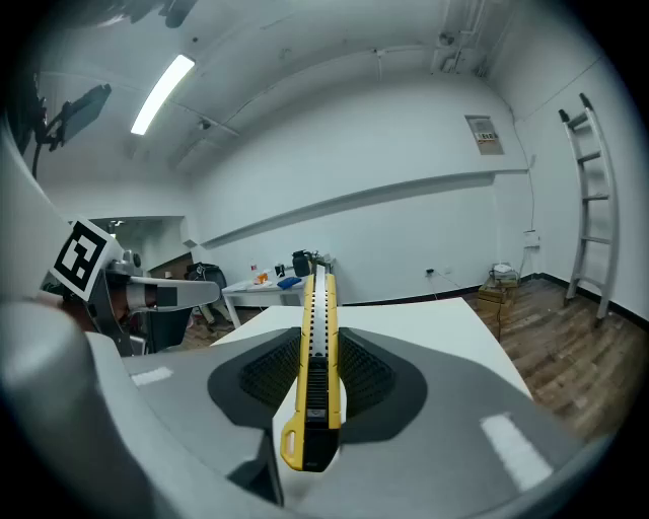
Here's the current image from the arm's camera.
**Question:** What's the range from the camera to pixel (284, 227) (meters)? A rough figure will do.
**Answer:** 2.05

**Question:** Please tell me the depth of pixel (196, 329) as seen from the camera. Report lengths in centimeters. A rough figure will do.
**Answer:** 211

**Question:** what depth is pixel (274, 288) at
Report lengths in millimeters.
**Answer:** 1183

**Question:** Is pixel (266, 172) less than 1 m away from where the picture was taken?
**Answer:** no

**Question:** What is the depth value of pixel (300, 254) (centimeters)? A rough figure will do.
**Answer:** 131

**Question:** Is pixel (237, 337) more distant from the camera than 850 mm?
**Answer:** no

